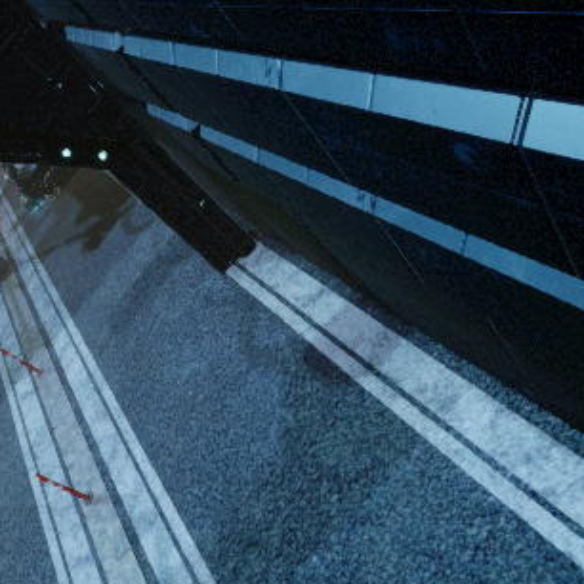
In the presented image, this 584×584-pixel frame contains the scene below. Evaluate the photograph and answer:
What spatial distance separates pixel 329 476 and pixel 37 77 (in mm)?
5832

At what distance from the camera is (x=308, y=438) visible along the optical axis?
23.0ft

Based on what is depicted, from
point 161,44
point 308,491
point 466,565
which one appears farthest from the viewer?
point 308,491

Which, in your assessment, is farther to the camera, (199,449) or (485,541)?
(199,449)

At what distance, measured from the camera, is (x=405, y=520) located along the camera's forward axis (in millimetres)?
5701

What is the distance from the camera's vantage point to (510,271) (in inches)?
114

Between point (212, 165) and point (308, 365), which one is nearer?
point (212, 165)

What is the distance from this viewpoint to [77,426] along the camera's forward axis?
1016 centimetres

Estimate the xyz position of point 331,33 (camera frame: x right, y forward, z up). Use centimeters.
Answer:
(12, 232, 85)

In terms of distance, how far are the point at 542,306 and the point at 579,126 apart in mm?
1237

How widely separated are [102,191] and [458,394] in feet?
39.2

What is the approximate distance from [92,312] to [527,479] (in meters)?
9.40

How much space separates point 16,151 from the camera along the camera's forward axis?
802cm

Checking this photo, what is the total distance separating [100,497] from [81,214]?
9012 mm

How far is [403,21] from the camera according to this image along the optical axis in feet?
6.34

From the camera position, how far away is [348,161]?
3.29 m

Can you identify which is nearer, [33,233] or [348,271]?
[348,271]

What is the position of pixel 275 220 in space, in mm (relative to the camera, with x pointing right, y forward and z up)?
(-238, 8162, 843)

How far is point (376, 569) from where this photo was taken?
554 centimetres

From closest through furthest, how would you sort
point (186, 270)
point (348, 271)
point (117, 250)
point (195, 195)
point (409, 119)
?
point (409, 119), point (348, 271), point (195, 195), point (186, 270), point (117, 250)

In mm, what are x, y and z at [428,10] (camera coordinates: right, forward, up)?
(343, 1804, 704)

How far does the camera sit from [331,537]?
603 cm

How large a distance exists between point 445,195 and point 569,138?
0.87 meters
